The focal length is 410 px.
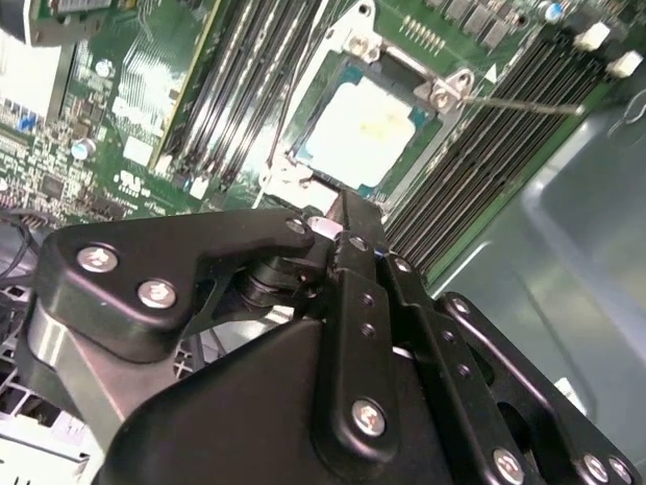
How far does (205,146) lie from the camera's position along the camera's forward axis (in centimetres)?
21.4

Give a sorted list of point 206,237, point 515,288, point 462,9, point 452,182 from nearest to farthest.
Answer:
1. point 206,237
2. point 462,9
3. point 515,288
4. point 452,182

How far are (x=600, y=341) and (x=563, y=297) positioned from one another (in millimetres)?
26

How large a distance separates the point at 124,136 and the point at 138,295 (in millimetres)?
175

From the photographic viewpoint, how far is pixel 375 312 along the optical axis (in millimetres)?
94

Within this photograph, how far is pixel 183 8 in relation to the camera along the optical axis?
7.20 inches

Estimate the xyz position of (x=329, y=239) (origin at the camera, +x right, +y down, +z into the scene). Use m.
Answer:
(0.002, -0.001, 0.135)

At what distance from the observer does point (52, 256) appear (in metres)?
0.069

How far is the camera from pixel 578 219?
0.606 feet

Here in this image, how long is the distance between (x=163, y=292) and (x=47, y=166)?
203mm

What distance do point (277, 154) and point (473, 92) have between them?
0.102 metres

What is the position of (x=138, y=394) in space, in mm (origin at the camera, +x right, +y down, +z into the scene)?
(-30, 25, 68)

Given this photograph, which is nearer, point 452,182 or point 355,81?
point 355,81

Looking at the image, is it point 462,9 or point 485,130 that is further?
point 485,130

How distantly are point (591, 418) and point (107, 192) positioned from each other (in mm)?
250

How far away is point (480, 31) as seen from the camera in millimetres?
182

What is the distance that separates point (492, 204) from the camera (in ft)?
0.751

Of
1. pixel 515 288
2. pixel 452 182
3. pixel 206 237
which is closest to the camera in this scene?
pixel 206 237

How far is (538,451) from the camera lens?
3.66 inches

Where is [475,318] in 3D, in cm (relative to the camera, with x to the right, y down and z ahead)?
(4.5, 2.2, 12.1)

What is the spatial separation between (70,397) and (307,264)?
0.062m

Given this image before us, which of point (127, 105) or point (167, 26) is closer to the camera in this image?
point (167, 26)

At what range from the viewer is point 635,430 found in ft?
0.412
